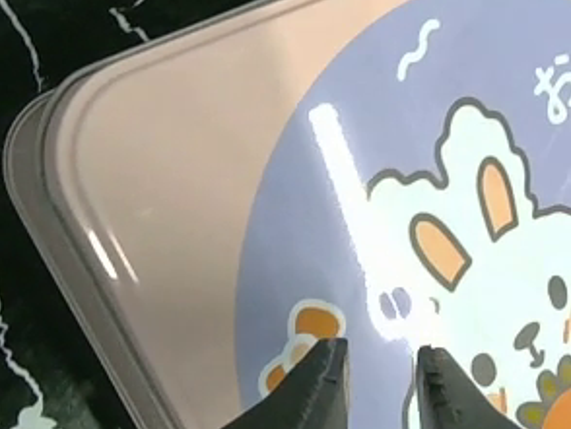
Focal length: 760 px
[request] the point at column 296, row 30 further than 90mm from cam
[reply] Yes.
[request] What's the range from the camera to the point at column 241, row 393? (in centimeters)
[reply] Along the camera's viewing axis, the point at column 241, row 393 is 15.5cm out.
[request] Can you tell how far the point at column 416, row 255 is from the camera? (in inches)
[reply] Relative to the camera, the point at column 416, row 255 sits at a depth of 6.9in.
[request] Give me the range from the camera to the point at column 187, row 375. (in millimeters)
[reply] Relative to the camera, the point at column 187, row 375 sits at a depth of 149mm.
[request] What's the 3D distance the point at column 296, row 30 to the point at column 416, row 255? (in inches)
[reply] A straight line from the point at column 296, row 30 to the point at column 416, row 255 would be 2.2in long.
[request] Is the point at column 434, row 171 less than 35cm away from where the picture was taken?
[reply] Yes.
